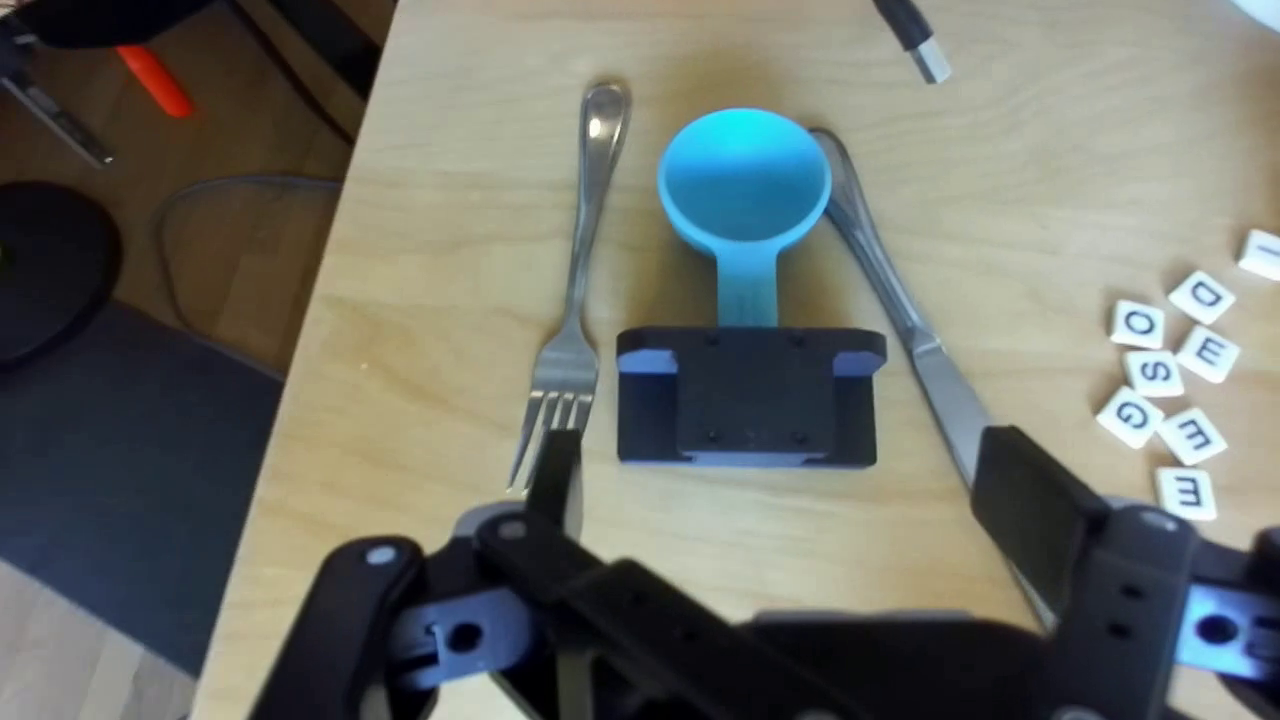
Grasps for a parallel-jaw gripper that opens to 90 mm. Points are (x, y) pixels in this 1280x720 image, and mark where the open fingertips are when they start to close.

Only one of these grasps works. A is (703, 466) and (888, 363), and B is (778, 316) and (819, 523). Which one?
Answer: B

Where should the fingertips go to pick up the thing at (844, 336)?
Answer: [[732, 310], [762, 535]]

